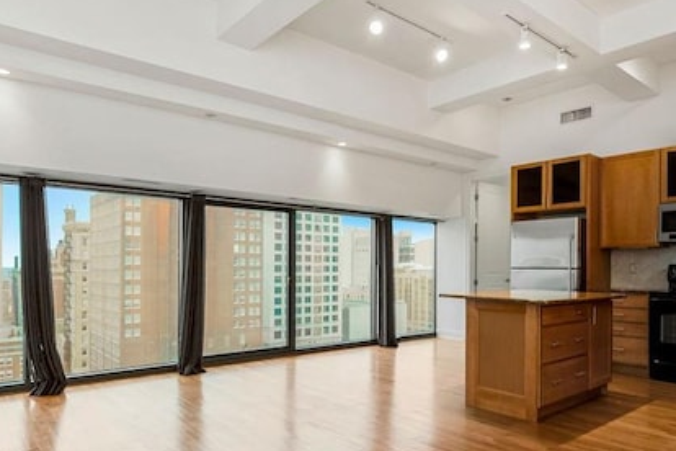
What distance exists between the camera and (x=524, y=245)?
6.22m

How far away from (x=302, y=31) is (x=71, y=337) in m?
3.79

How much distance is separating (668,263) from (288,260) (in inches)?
175

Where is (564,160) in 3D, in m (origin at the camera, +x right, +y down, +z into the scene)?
(2.74, -0.76, 6.03)

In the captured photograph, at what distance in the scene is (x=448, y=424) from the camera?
3.48m

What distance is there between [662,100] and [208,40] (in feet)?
16.6

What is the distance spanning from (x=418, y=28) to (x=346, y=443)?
3.82m

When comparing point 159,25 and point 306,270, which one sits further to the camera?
point 306,270

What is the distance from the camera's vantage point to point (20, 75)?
396 centimetres

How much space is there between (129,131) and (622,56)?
456 centimetres

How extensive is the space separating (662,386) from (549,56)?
338cm

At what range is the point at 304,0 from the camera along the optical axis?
146 inches

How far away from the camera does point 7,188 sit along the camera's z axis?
4.51m

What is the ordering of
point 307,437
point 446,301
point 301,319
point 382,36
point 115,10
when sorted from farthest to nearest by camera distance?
point 446,301 > point 301,319 > point 382,36 > point 115,10 > point 307,437

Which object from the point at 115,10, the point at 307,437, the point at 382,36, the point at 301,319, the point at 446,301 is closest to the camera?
the point at 307,437

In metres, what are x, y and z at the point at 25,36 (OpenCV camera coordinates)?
(-2.25, -1.34, 3.63)

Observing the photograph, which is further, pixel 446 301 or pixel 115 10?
pixel 446 301

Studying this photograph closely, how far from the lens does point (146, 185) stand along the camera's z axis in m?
5.03

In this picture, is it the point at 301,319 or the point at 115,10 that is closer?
the point at 115,10

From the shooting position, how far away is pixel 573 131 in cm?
658

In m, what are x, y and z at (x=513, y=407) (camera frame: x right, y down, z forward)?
(1.32, 1.37, 3.61)

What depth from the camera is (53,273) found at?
15.2ft

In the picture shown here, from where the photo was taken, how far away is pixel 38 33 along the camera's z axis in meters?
3.60
